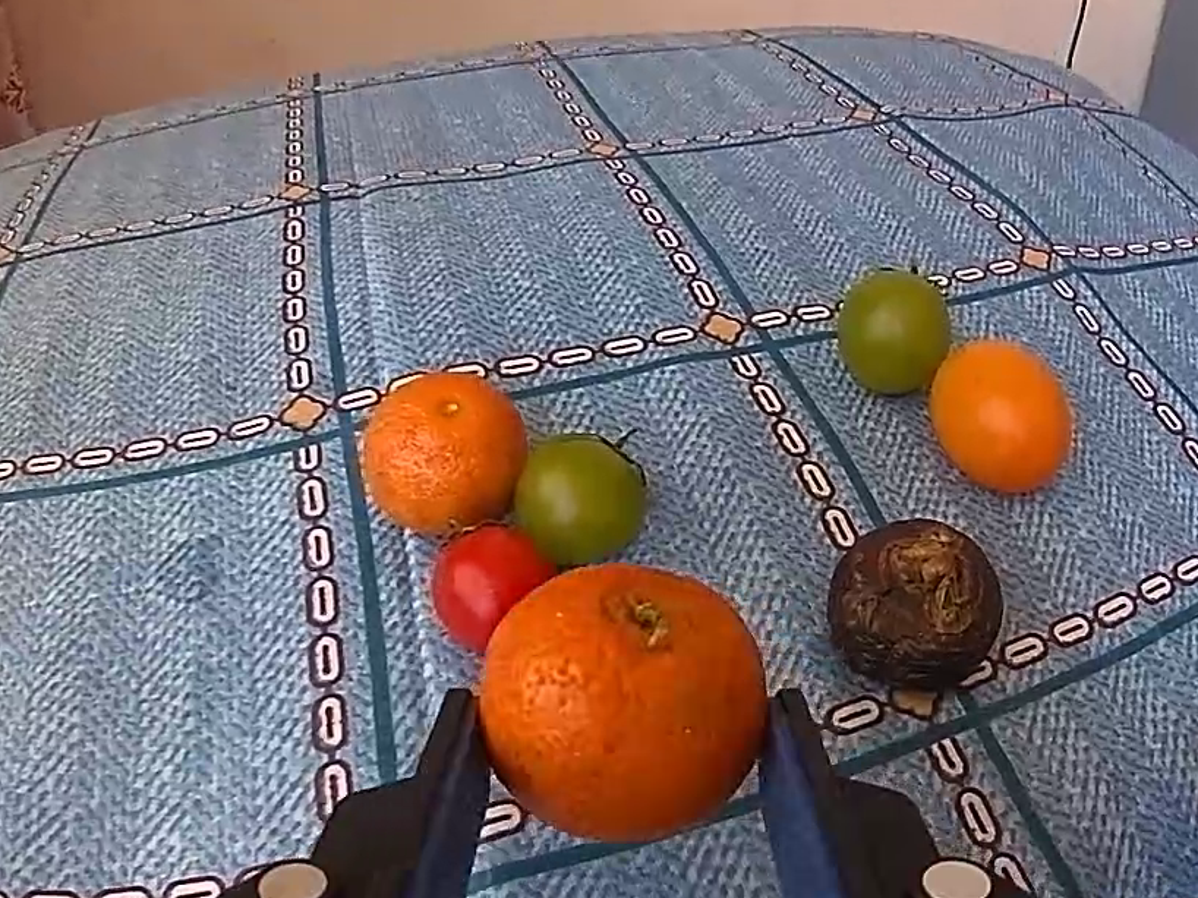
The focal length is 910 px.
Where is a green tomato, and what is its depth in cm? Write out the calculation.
Pixel: (573, 500)
Opposite edges: (518, 481), (642, 522)
Apparent span = √((642 - 518)² + (522 - 481)²) = 131 px
True span ≈ 2.9 cm
Depth = focal length · true span / apparent span = 910 · 2.9 / 131 = 20.1 cm
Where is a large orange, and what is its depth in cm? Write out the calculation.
Pixel: (623, 678)
Opposite edges: (479, 701), (765, 701)
Apparent span = 765 - 479 = 286 px
True span ≈ 3.6 cm
Depth = focal length · true span / apparent span = 910 · 3.6 / 286 = 11.5 cm
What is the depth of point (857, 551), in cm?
19.5
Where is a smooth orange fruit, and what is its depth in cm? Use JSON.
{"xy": [996, 407], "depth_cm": 21.5}
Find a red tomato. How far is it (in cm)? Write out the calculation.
Pixel: (492, 566)
Opposite edges: (441, 623), (522, 535)
Apparent span = √((522 - 441)² + (623 - 535)²) = 120 px
True span ≈ 2.5 cm
Depth = focal length · true span / apparent span = 910 · 2.5 / 120 = 19.0 cm
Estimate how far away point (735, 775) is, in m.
0.111
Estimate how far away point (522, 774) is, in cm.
10.7
